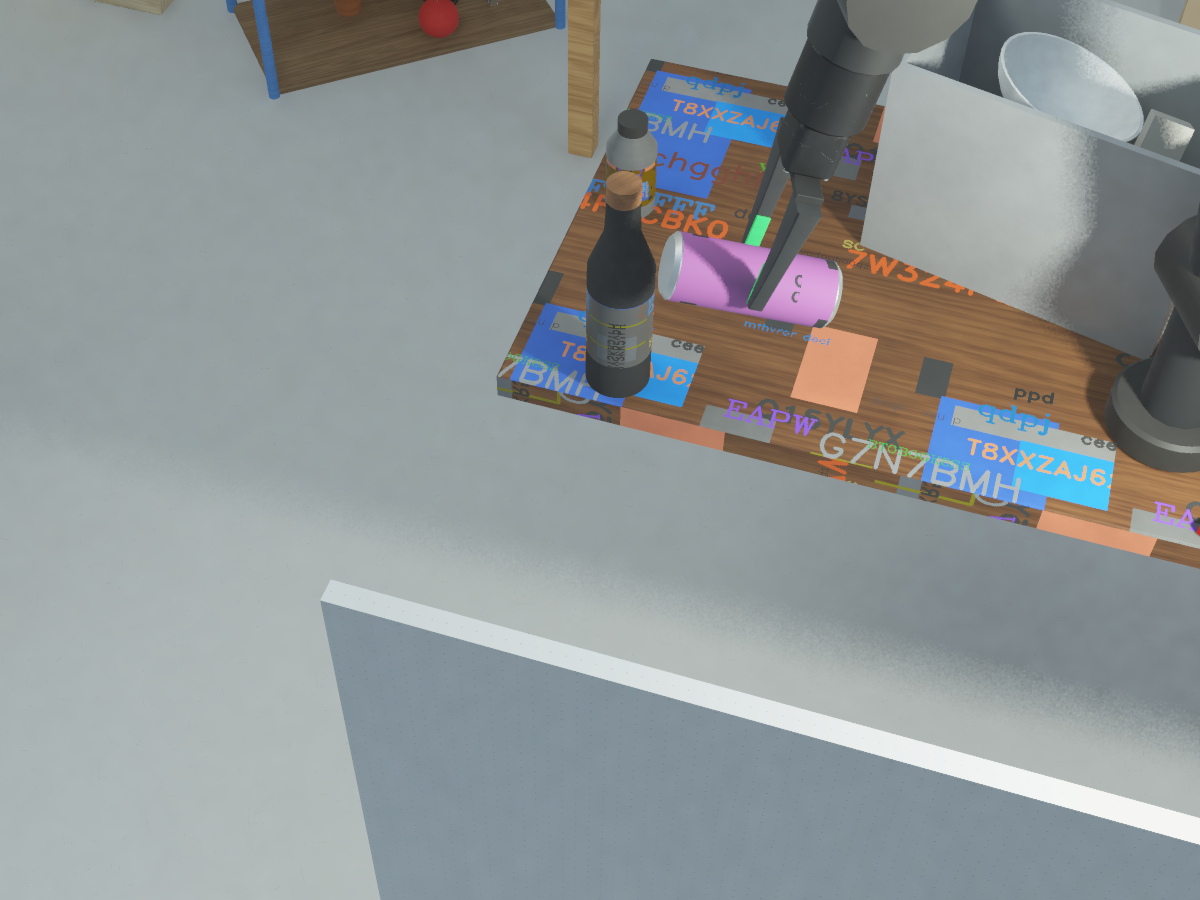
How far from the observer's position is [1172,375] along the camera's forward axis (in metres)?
1.405

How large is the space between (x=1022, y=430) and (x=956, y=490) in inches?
3.80

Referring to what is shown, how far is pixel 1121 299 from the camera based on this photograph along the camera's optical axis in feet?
4.952

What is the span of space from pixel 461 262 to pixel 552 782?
166.6 centimetres

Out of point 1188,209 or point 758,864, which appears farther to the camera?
point 1188,209

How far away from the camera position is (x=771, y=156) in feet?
4.023

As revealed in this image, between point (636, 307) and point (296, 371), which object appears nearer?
point (636, 307)

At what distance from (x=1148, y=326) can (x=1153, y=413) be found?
10.8cm

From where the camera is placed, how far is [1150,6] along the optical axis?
3389 millimetres

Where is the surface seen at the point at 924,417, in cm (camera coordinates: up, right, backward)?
(3.0, 29.6, -149.2)

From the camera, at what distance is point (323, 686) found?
2.303m

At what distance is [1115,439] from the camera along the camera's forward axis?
1.470 metres

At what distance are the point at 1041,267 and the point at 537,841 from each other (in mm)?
703

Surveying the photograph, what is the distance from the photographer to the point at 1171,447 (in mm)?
1429

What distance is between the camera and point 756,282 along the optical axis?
48.01 inches

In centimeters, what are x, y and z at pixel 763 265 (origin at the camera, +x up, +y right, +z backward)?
(13.6, 12.1, -120.8)

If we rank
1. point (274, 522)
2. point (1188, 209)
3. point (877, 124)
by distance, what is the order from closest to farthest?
1. point (1188, 209)
2. point (877, 124)
3. point (274, 522)
